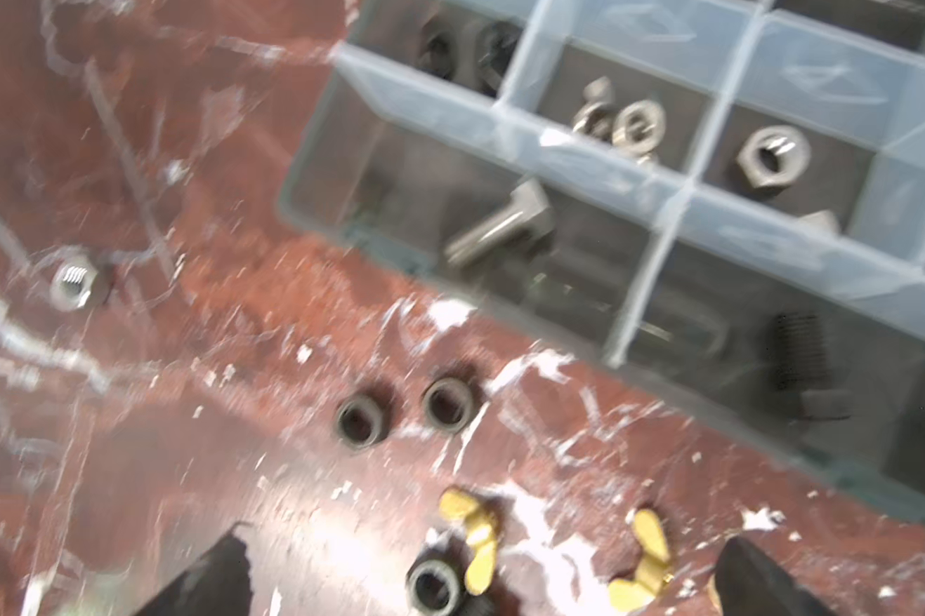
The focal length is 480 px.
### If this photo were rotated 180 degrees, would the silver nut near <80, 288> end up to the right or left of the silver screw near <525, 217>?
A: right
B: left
A

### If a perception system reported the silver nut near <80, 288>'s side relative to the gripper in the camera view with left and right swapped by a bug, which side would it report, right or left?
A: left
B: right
B

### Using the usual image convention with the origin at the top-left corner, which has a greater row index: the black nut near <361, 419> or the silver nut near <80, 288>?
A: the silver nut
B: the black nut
B

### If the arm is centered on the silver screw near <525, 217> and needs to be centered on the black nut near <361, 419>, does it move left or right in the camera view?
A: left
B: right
A

